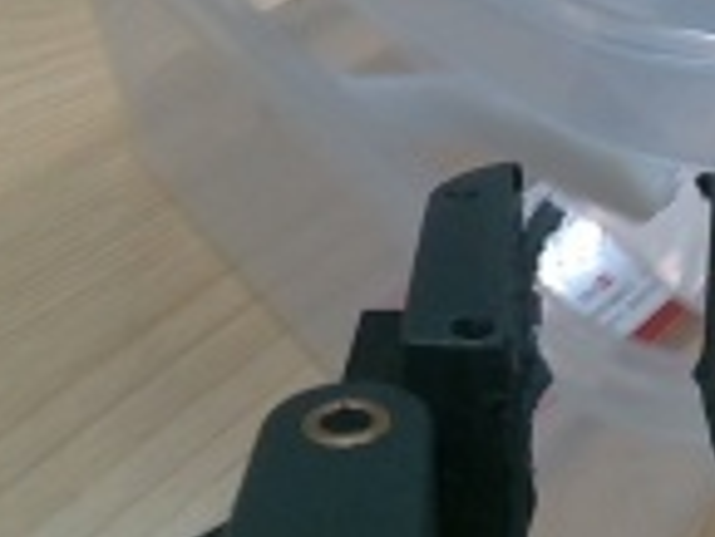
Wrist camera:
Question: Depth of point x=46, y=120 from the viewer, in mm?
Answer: 279

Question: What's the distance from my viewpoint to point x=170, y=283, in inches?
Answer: 10.2

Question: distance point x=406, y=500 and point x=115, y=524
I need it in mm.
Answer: 173

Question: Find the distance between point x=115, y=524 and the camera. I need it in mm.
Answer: 228

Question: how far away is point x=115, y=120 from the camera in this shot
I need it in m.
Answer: 0.279

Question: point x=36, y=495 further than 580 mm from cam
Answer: No

